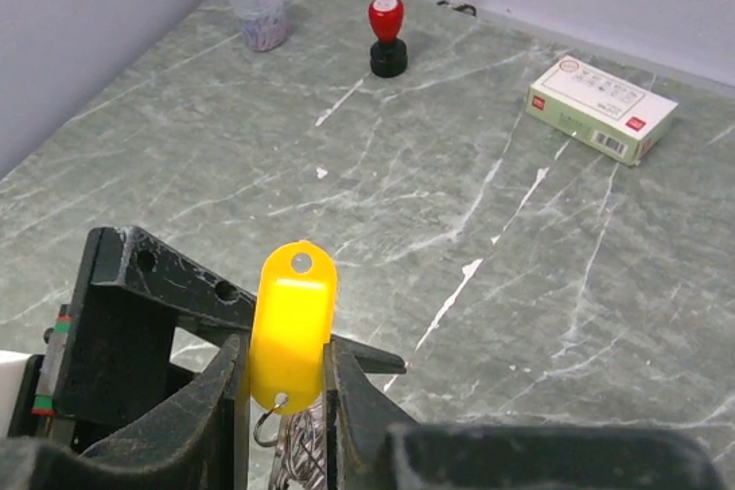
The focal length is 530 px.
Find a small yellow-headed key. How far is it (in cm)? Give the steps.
Location: (296, 296)
Opposite edges: (279, 414), (304, 242)
Apparent size = sqrt((304 - 279)^2 + (414 - 242)^2) = 174 px
True size: about 4.9 cm
Depth = focal length * true size / apparent size = 530 * 4.9 / 174 = 14.9 cm
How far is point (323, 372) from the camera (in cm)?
14.4
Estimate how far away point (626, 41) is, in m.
0.54
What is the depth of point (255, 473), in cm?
40.3
